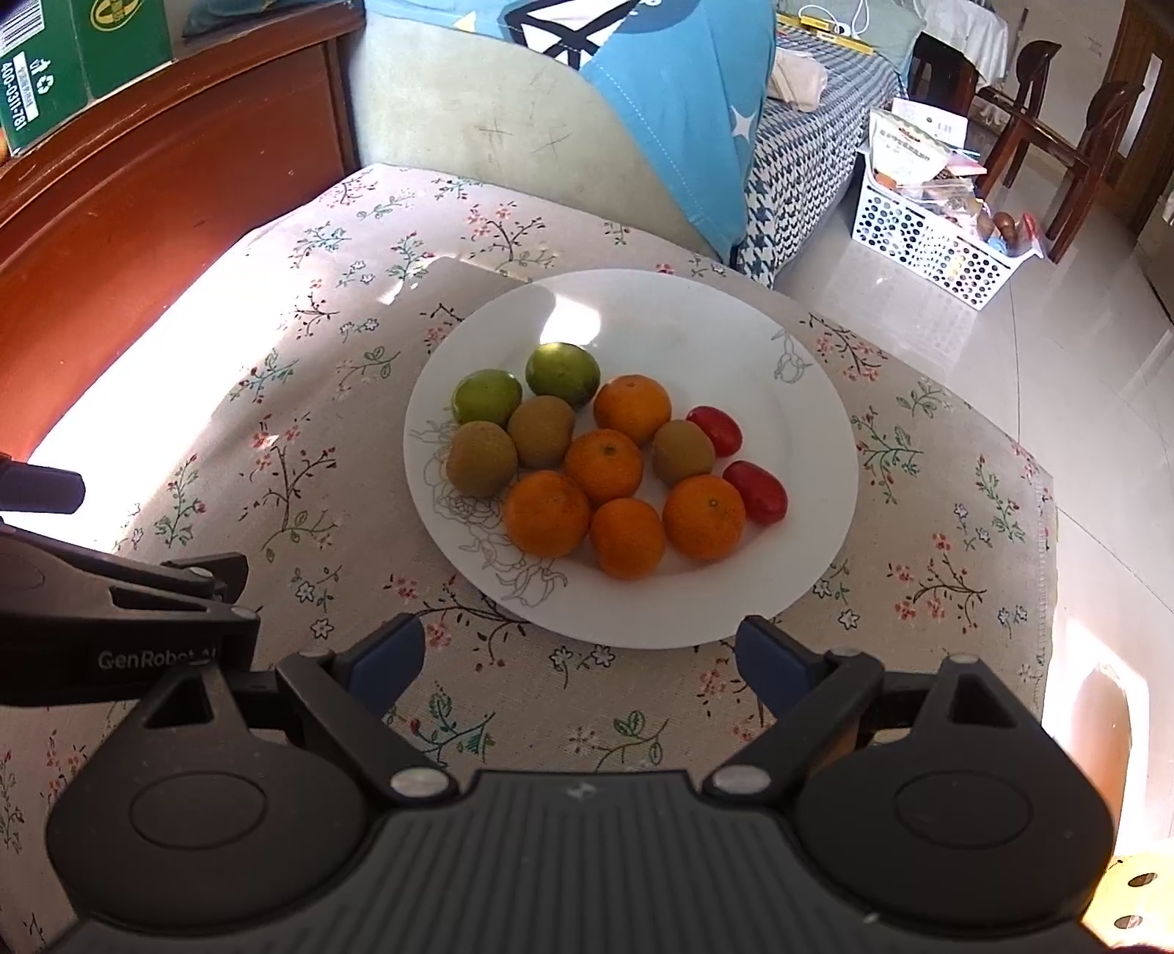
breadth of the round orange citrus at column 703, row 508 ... 3.1 cm
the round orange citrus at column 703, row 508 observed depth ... 19.7 cm
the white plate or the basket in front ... The white plate
